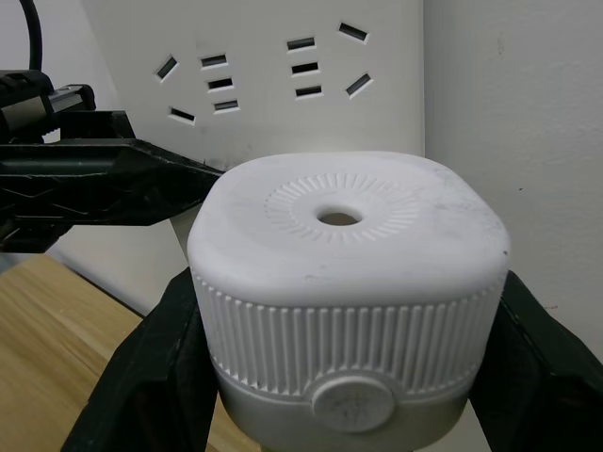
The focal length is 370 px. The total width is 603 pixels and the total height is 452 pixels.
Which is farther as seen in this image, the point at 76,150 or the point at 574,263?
the point at 574,263

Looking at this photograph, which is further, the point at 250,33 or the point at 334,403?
the point at 250,33

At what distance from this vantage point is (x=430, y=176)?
7.9 cm

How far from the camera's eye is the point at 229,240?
0.201 feet

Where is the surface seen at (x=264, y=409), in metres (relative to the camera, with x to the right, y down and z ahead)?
(-0.007, 0.033, 0.064)

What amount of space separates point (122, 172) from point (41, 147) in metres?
0.023

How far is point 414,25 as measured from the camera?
0.308ft

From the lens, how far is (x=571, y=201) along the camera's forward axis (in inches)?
4.64

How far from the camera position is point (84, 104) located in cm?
15.0

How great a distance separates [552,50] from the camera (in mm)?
102

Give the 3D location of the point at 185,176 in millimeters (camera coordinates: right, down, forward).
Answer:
(-33, -13, 104)

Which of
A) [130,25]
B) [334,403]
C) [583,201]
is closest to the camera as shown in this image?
[334,403]

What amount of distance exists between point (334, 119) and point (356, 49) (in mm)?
19

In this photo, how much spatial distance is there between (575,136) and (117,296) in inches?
18.35

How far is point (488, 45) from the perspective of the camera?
0.358 ft

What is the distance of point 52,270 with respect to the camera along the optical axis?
493mm

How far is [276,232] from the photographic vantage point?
0.210 feet

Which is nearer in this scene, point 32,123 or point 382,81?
point 382,81

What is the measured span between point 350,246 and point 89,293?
0.482m

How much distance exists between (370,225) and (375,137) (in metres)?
0.050

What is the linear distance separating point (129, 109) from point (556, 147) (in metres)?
0.129

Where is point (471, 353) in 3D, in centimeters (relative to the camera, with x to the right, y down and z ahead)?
(3.0, 2.3, 6.4)

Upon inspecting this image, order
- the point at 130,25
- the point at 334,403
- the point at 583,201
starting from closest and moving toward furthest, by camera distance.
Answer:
the point at 334,403
the point at 130,25
the point at 583,201
